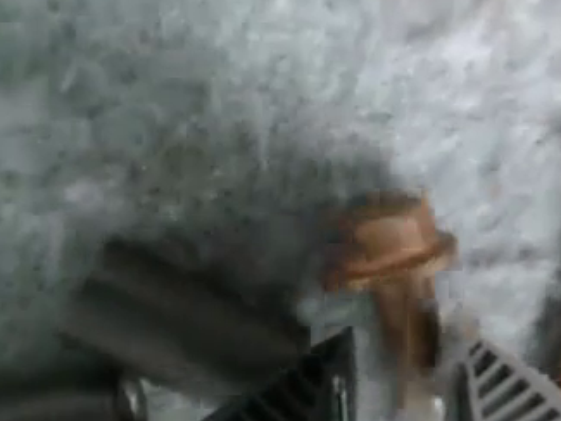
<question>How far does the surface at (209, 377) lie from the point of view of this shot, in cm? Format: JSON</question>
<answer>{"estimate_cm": 11.5}</answer>
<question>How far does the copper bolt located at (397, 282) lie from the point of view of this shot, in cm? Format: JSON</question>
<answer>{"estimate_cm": 11.9}</answer>
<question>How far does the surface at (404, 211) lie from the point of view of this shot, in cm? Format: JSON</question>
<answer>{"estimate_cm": 11.9}</answer>
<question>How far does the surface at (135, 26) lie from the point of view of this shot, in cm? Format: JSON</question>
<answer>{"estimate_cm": 12.4}</answer>
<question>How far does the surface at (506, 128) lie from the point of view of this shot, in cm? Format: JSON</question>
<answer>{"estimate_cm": 12.3}</answer>
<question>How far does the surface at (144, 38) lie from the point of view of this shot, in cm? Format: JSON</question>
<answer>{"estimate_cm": 12.4}</answer>
